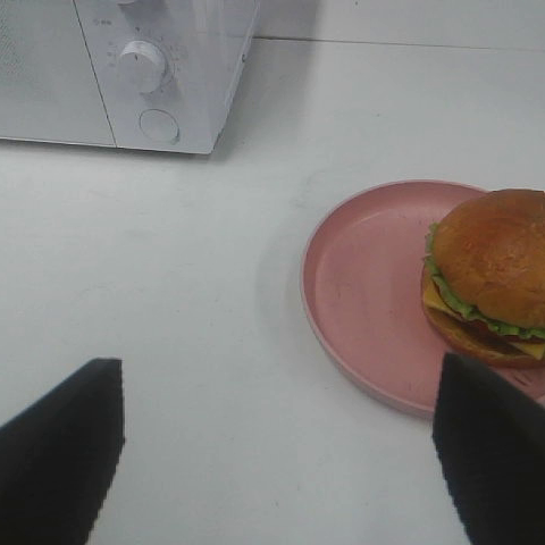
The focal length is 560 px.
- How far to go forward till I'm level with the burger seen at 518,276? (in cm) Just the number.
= 20.6
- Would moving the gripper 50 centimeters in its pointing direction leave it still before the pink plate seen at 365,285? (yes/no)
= No.
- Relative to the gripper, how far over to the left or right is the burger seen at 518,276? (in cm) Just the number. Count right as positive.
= 14.6
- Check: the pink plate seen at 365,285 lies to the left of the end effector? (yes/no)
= No.
